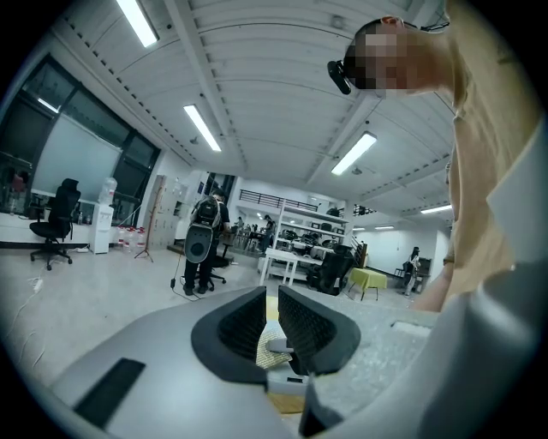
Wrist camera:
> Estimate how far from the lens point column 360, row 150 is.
Point column 360, row 150 appears at a camera distance of 1.62 metres.
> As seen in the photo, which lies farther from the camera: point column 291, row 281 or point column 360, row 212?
As for point column 291, row 281 and point column 360, row 212, the farther away is point column 360, row 212.
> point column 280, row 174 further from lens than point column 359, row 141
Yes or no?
Yes.
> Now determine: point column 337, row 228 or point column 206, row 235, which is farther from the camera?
Between point column 337, row 228 and point column 206, row 235, the more distant from the lens is point column 337, row 228.
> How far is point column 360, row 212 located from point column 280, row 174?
Straight-line distance, point column 360, row 212 to point column 280, row 174: 4.26 metres.
